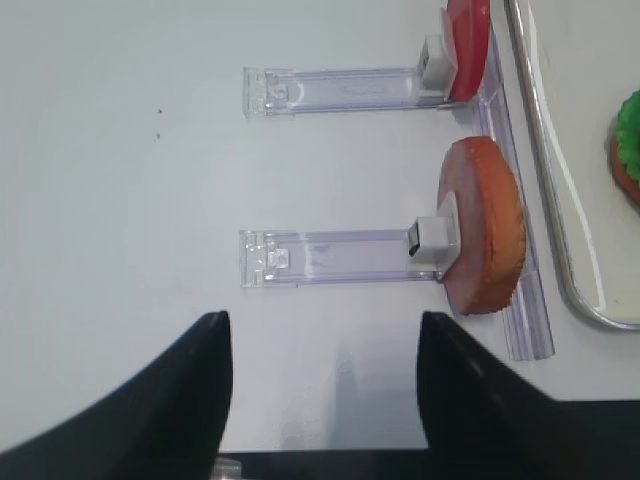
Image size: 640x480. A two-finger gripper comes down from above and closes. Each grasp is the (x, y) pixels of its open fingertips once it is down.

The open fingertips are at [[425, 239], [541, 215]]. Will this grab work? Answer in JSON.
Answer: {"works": true}

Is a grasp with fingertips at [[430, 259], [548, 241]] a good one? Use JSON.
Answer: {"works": true}

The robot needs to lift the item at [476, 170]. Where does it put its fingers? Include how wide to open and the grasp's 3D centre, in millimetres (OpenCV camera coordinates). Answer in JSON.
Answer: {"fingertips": [[429, 288], [556, 256]], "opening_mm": 65, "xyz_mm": [85, 27, 242]}

